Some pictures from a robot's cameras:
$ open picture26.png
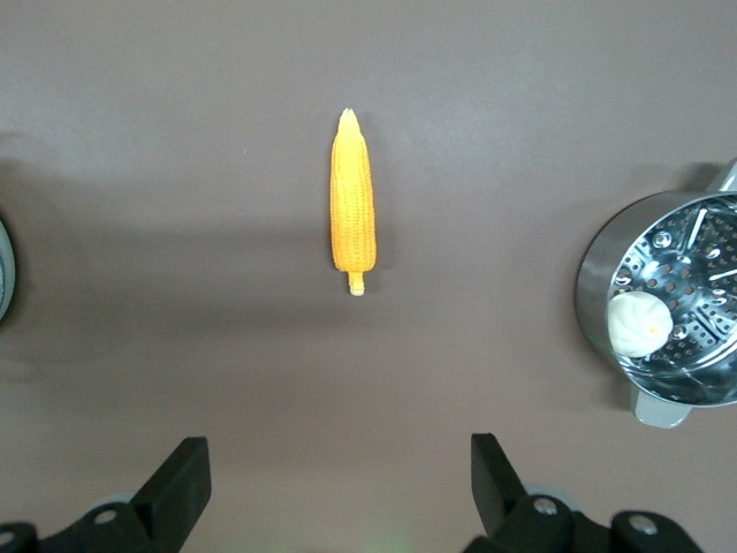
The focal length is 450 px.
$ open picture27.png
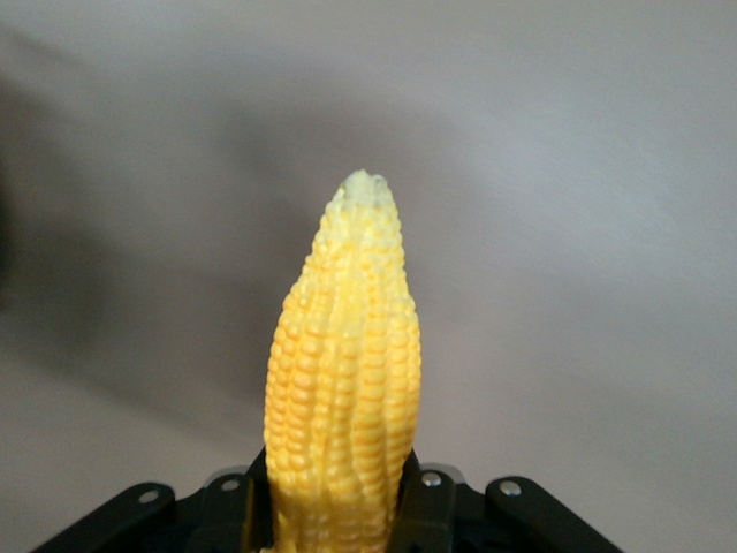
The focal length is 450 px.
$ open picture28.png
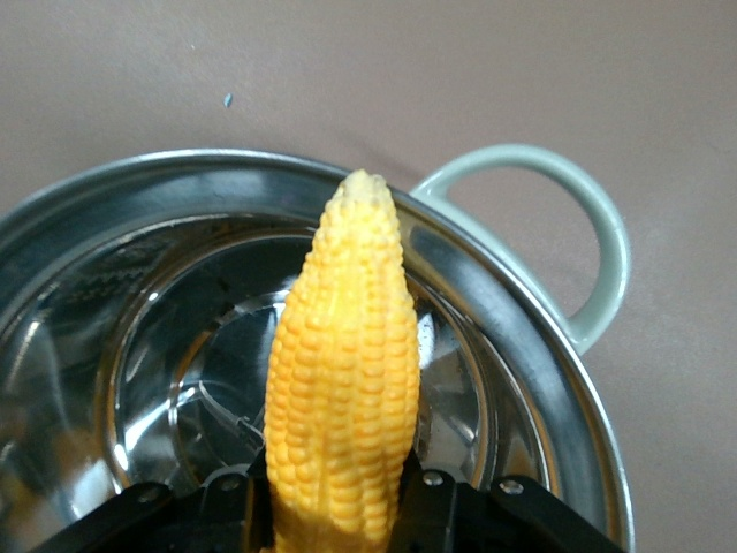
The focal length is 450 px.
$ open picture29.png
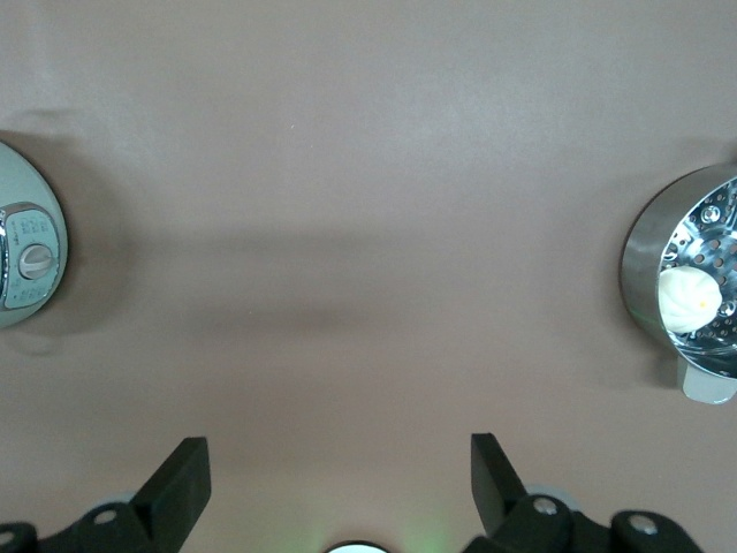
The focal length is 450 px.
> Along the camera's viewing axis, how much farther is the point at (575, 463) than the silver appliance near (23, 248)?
About 131 mm
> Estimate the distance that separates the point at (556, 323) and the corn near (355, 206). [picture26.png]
About 291 mm
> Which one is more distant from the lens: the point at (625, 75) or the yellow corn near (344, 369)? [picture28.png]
The point at (625, 75)
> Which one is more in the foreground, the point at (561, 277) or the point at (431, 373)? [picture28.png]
The point at (431, 373)
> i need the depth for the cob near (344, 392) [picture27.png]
About 100 mm
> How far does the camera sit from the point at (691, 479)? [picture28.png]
About 257 mm
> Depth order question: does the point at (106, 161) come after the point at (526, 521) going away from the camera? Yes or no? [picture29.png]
Yes
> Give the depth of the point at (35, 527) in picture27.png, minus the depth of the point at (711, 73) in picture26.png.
-101 mm
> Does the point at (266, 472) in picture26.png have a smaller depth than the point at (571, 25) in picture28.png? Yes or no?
No
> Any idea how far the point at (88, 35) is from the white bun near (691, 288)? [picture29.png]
About 755 mm
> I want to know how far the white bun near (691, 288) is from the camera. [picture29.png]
About 504 mm
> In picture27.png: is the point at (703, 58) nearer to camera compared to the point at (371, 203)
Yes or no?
No
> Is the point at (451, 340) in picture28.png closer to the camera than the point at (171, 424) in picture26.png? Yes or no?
Yes
